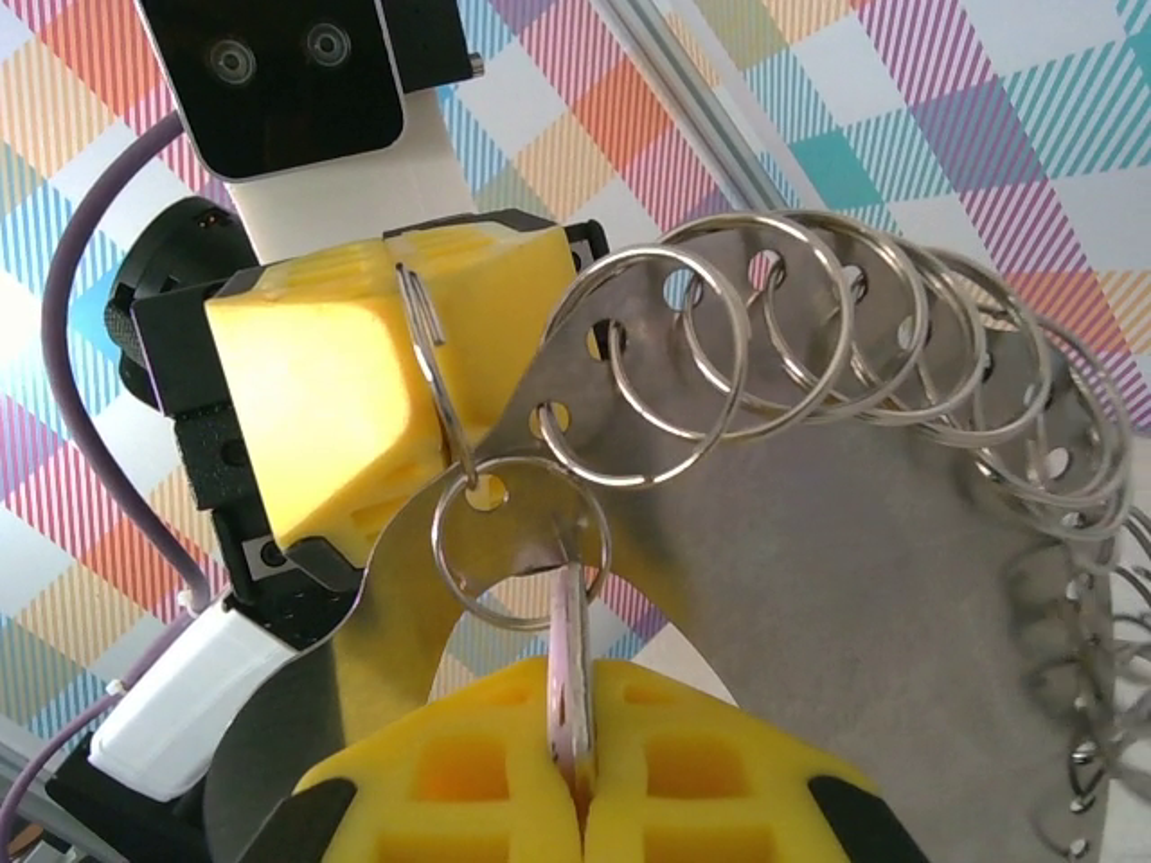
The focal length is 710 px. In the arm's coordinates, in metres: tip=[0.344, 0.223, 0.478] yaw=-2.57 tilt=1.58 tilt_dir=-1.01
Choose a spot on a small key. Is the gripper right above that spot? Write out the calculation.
Small key: pixel (572, 657)
Going straight down, the gripper lands at: (578, 700)
Error right in the image: about 0.010 m
Error up in the image: about -0.011 m, ignoring height (the point only appears above the landing spot because of the viewpoint)
Image right, in the arm's axes = (cos(yaw), sin(yaw)) = (cos(-2.57), sin(-2.57)) = (-0.841, -0.541)
Image up, in the arm's axes = (-sin(yaw), cos(yaw)) = (0.541, -0.841)
Move = error right * image right + error up * image up = 0.010 * (-0.841, -0.541) + (-0.011) * (0.541, -0.841) = (-0.014, 0.004) m
Target = tip + move = (0.344, 0.223) + (-0.014, 0.004) = (0.330, 0.227) m
Distance to move = sqrt((-0.014)^2 + 0.004^2) = 0.015 m
Lined up (within 0.02 m)? 0.015 < 0.02, so yes
